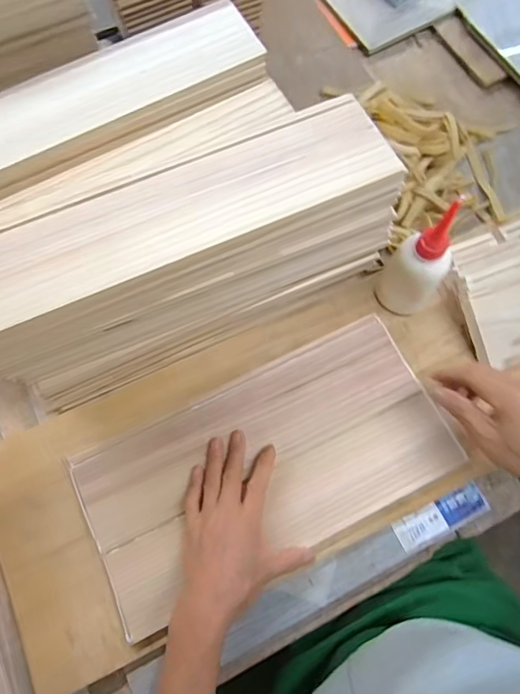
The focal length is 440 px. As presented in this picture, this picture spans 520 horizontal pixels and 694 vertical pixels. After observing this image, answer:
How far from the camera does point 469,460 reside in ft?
1.571

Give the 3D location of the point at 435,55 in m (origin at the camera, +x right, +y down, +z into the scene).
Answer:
(0.273, -0.453, 0.693)

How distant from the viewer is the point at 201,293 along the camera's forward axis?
0.407m

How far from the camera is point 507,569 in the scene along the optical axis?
1.134 metres

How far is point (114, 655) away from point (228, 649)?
11.0 centimetres

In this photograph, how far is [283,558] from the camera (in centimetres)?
42.4

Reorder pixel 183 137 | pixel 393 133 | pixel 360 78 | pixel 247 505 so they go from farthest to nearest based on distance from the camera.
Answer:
pixel 360 78
pixel 393 133
pixel 183 137
pixel 247 505

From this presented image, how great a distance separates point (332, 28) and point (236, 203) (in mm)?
504

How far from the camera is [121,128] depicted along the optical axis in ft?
1.637

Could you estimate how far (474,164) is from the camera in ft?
1.998

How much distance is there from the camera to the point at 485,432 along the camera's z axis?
0.388 meters

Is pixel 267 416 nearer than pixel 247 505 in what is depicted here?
No

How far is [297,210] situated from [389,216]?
0.336 ft

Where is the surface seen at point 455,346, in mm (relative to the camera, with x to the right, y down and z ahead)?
(227, 0, 516)

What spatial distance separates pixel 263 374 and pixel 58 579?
0.291 metres

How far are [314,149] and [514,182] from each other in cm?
37.9

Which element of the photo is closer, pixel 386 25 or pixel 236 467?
pixel 236 467

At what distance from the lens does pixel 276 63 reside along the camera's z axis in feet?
2.170

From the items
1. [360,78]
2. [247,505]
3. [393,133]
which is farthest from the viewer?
[360,78]

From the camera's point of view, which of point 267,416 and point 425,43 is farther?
point 425,43

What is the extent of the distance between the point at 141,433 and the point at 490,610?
0.409 metres

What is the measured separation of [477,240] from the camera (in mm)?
554

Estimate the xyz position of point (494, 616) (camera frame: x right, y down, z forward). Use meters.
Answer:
(0.241, 0.277, 0.458)
